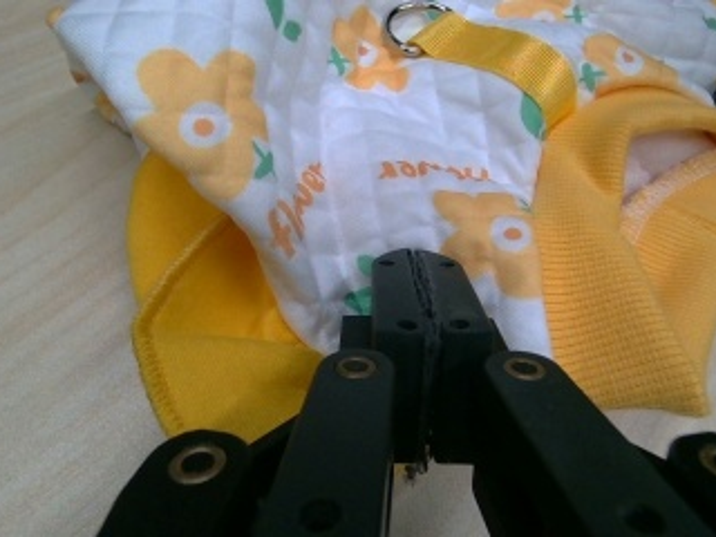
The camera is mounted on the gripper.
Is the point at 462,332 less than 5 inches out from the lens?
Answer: Yes
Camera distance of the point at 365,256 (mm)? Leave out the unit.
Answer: 99
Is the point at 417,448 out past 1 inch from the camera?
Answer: Yes
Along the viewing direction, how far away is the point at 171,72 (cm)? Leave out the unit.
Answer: 8.8
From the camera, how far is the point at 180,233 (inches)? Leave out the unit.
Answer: 4.0
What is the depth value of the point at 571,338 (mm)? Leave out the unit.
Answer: 89
